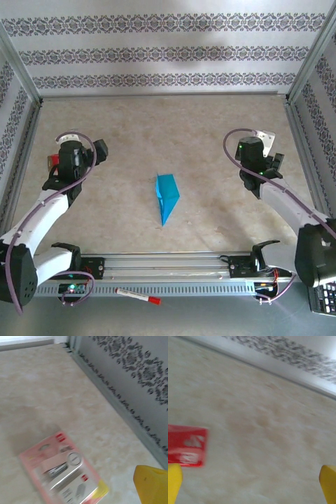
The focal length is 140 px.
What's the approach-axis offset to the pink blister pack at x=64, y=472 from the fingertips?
8.9 cm
